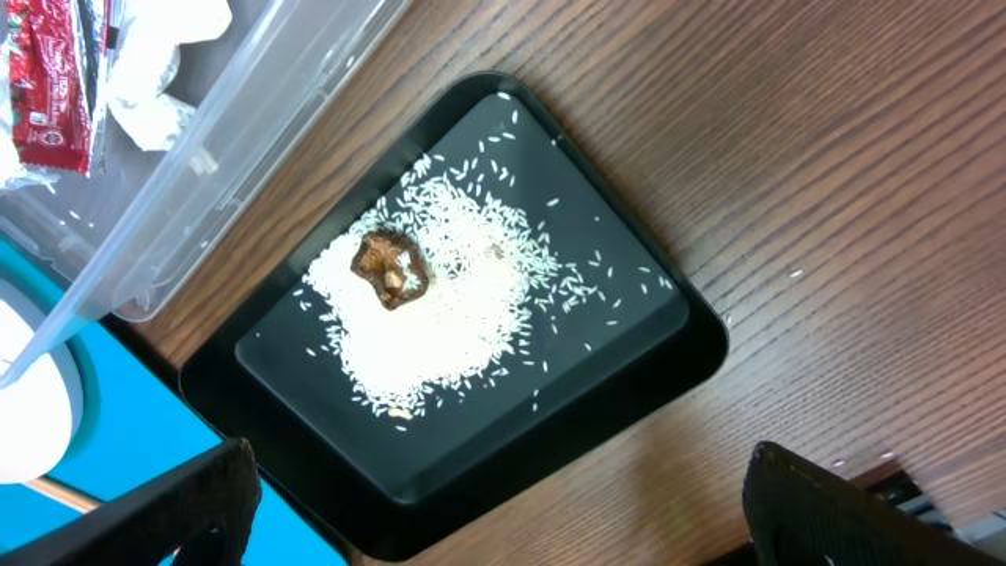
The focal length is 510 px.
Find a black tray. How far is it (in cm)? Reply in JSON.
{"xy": [389, 486], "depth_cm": 36.1}
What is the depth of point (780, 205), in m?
0.258
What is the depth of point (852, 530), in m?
0.067
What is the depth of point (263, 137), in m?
0.268
